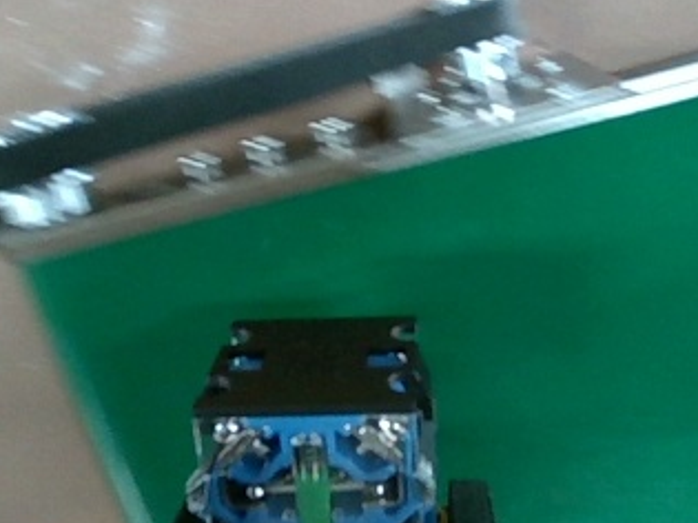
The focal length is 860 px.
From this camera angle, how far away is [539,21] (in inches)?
9.00

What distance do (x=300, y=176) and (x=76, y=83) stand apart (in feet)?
0.302

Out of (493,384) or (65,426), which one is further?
(65,426)

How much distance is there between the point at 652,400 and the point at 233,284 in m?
0.096

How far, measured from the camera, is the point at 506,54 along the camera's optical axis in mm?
197

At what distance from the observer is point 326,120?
0.610 ft

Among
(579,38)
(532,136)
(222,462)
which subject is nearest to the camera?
(222,462)

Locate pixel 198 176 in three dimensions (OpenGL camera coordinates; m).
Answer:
(-0.032, 0.018, -0.184)

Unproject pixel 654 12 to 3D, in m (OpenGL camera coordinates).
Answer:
(0.084, 0.069, -0.228)

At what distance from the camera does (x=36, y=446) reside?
0.906ft

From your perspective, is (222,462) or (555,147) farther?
(555,147)

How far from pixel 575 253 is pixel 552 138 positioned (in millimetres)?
26

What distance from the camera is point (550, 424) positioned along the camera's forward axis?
19.4 centimetres

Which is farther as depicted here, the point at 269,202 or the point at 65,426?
the point at 65,426

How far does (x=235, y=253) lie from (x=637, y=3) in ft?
0.431

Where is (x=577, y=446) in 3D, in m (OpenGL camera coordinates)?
(0.052, -0.042, -0.196)

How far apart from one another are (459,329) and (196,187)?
0.064 metres

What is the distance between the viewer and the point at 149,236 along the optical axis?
0.181 metres

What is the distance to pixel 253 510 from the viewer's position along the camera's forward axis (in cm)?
13.8

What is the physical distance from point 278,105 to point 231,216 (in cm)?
2.6

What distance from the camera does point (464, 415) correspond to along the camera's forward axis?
0.194 m

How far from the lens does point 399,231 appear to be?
17.9 cm

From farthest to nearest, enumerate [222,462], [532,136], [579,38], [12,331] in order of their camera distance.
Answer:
[12,331], [579,38], [532,136], [222,462]
